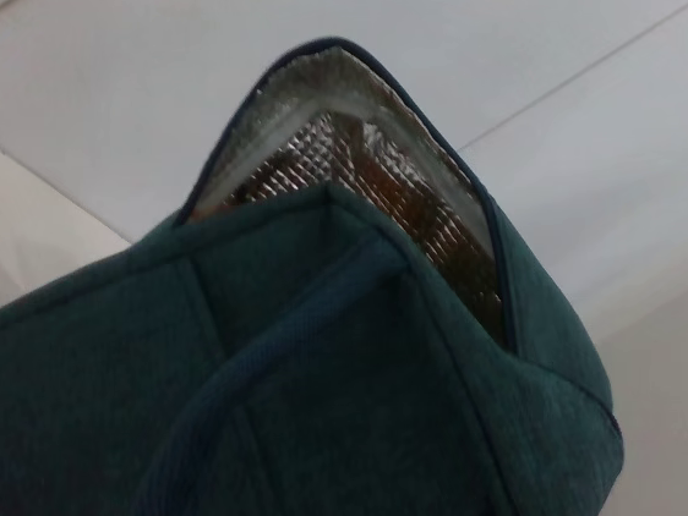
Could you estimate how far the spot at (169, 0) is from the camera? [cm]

approximately 42.5 centimeters

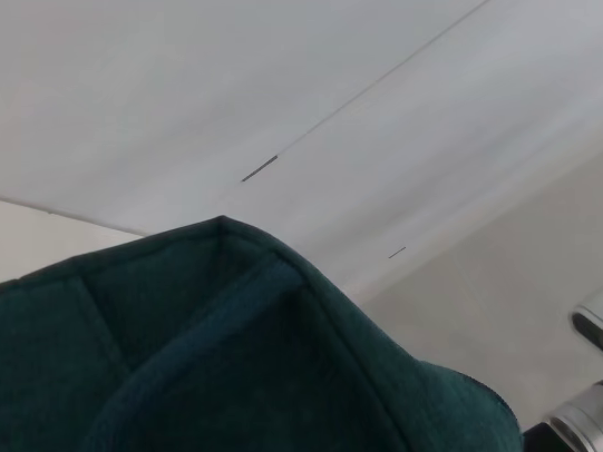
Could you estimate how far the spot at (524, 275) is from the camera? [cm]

approximately 158.5 centimeters

